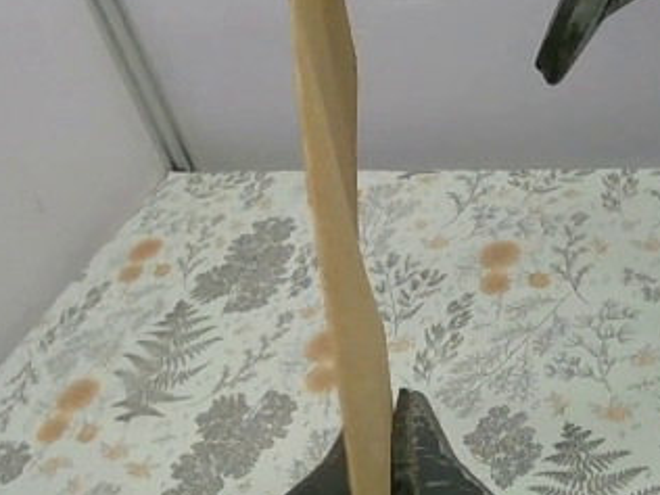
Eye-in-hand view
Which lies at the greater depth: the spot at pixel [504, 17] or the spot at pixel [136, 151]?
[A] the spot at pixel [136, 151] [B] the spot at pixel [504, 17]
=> A
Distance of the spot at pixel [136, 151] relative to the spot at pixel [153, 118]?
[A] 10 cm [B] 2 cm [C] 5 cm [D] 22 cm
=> C
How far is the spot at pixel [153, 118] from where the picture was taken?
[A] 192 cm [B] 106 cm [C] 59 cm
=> B
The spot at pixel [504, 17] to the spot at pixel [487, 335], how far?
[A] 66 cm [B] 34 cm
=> B
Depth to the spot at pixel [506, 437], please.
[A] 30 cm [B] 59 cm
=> B
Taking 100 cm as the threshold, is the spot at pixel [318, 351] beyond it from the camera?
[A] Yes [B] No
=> B
